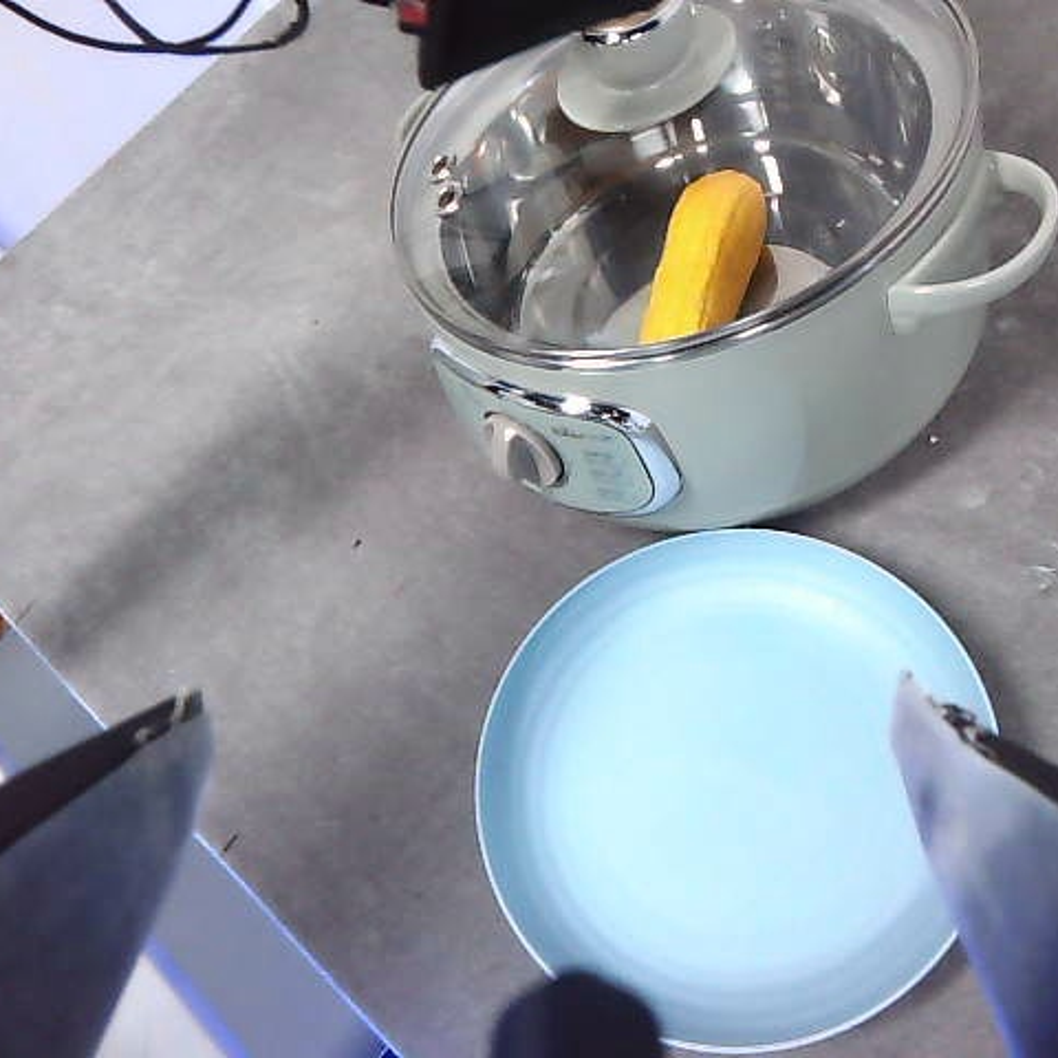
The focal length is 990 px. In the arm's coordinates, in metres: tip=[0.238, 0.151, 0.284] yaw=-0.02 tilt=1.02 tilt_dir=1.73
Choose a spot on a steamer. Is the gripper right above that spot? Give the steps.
Steamer: pixel (721, 375)
Where the gripper would land: (761, 1035)
Offset right in the picture: about 0.019 m, ignoring height (the point only appears left of the landing spot because of the viewpoint)
Offset up in the picture: about 0.189 m
Picture right, in the arm's axes = (cos(yaw), sin(yaw)) = (cos(-0.02), sin(-0.02)) = (1.000, -0.020)
Picture up, in the arm's axes = (-sin(yaw), cos(yaw)) = (0.020, 1.000)
Move = offset right * picture right + offset up * picture up = 0.019 * (1.000, -0.020) + 0.189 * (0.020, 1.000) = (0.023, 0.189) m
New position = tip + move = (0.238, 0.151) + (0.023, 0.189) = (0.261, 0.340) m
Length of the move = sqrt(0.023^2 + 0.189^2) = 0.190 m
Lined up (within 0.02 m)? 0.190 >= 0.02, so no
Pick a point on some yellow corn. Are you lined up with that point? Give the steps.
Yellow corn: pixel (704, 252)
Where the gripper would land: (761, 1035)
Offset right in the picture: about 0.016 m, ignoring height (the point only appears left of the landing spot because of the viewpoint)
Offset up in the picture: about 0.287 m
Picture right, in the arm's axes = (cos(yaw), sin(yaw)) = (cos(-0.02), sin(-0.02)) = (1.000, -0.020)
Picture up, in the arm's axes = (-sin(yaw), cos(yaw)) = (0.020, 1.000)
Move = offset right * picture right + offset up * picture up = 0.016 * (1.000, -0.020) + 0.287 * (0.020, 1.000) = (0.022, 0.287) m
New position = tip + move = (0.238, 0.151) + (0.022, 0.287) = (0.260, 0.438) m
Length of the move = sqrt(0.022^2 + 0.287^2) = 0.288 m
Lined up (within 0.02 m)? 0.288 >= 0.02, so no
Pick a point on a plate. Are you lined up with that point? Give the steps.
Plate: pixel (721, 781)
Where the gripper would land: (761, 1035)
Offset right in the picture: about -0.006 m
Offset up in the picture: about 0.089 m
Picture right, in the arm's axes = (cos(yaw), sin(yaw)) = (cos(-0.02), sin(-0.02)) = (1.000, -0.020)
Picture up, in the arm's axes = (-sin(yaw), cos(yaw)) = (0.020, 1.000)
Move = offset right * picture right + offset up * picture up = -0.006 * (1.000, -0.020) + 0.089 * (0.020, 1.000) = (-0.004, 0.089) m
New position = tip + move = (0.238, 0.151) + (-0.004, 0.089) = (0.234, 0.240) m
Length of the move = sqrt((-0.004)^2 + 0.089^2) = 0.089 m
Lined up (within 0.02 m)? 0.089 >= 0.02, so no
